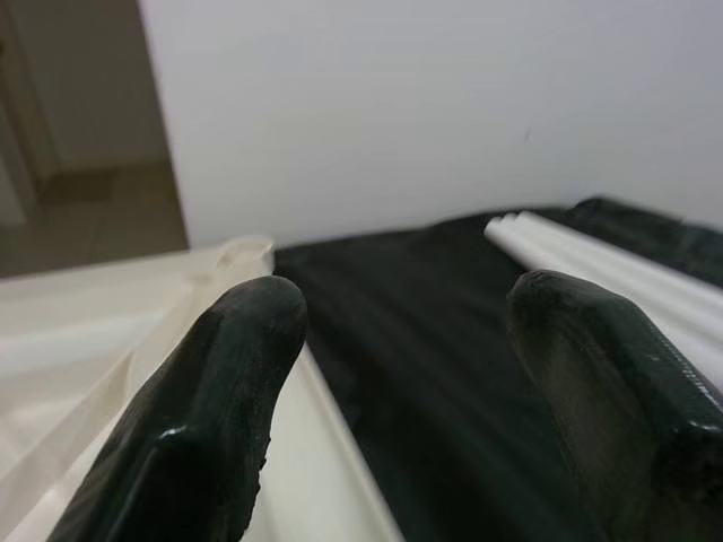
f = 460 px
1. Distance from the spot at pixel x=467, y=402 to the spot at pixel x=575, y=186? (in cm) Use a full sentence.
Measured point to point, the spot at pixel x=575, y=186 and the spot at pixel x=467, y=402 are 60.4 cm apart.
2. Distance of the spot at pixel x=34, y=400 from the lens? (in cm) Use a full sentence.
Relative to the camera, the spot at pixel x=34, y=400 sits at a depth of 32.5 cm.
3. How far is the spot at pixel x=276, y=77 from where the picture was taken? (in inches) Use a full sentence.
The range from the camera to the spot at pixel x=276, y=77 is 21.7 in.
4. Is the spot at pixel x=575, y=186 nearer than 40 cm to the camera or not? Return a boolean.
false
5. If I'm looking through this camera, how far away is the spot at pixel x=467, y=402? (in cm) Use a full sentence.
The range from the camera to the spot at pixel x=467, y=402 is 34.5 cm.
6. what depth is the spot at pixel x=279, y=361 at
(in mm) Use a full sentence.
The spot at pixel x=279, y=361 is at a depth of 81 mm.
